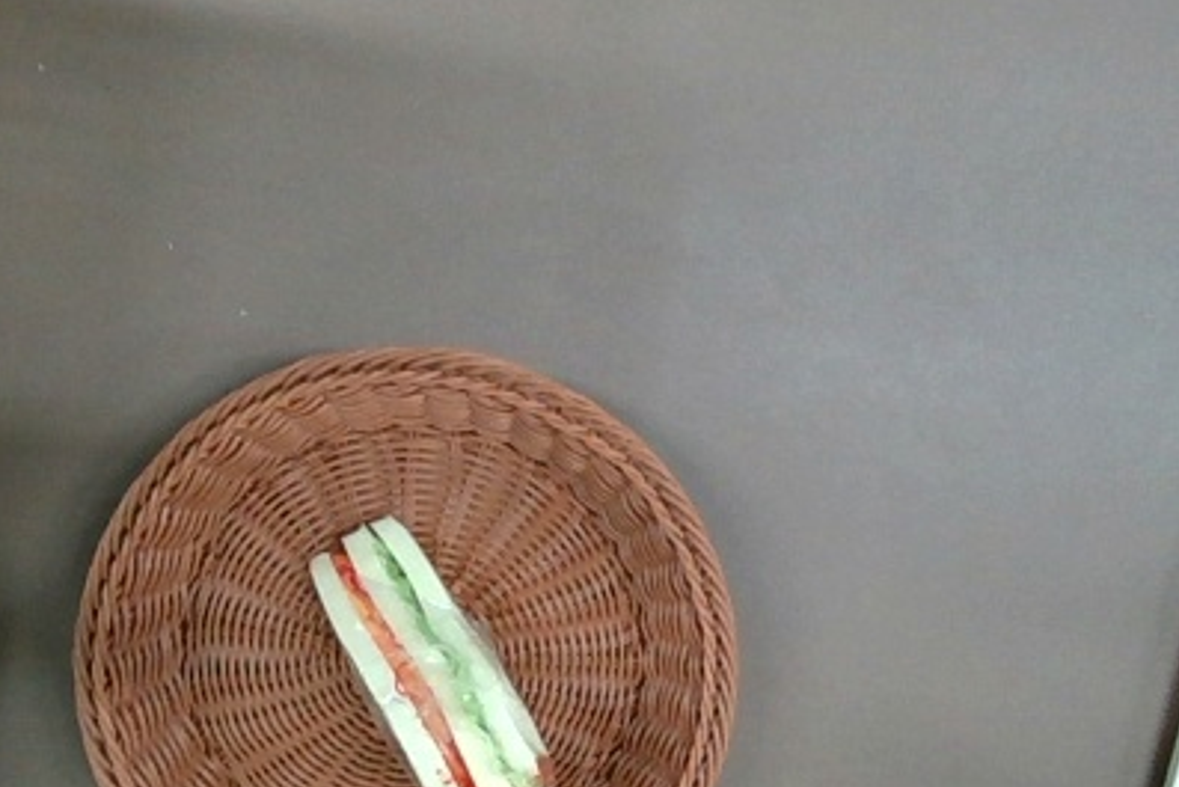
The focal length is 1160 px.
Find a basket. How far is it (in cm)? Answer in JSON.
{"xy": [182, 693], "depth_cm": 54.7}
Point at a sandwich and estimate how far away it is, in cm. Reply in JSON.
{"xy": [438, 687], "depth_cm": 47.7}
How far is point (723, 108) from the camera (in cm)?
53.5
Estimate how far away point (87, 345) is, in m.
0.534
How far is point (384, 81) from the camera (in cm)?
52.4
